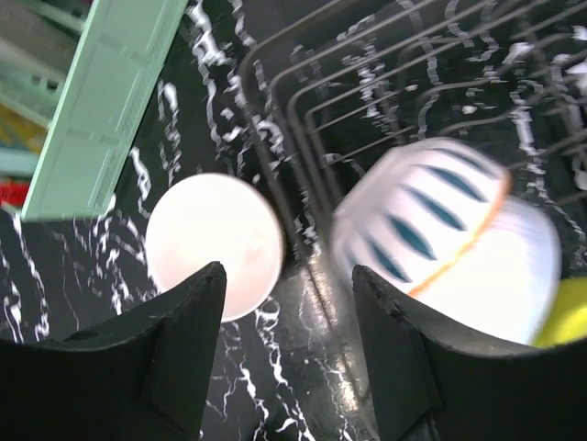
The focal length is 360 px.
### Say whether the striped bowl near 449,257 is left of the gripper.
no

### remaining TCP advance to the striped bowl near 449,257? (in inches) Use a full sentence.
Moving straight along its axis, the tool tip reaches the level of the striped bowl near 449,257 after 0.5in.

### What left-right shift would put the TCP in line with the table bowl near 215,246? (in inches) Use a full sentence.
The left/right gap between the gripper fingers and the table bowl near 215,246 measures 2.5in to the left.

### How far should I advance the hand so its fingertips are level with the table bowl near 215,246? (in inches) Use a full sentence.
The forward distance from the fingertips along the gripper's axis to the table bowl near 215,246 is 3.7in.

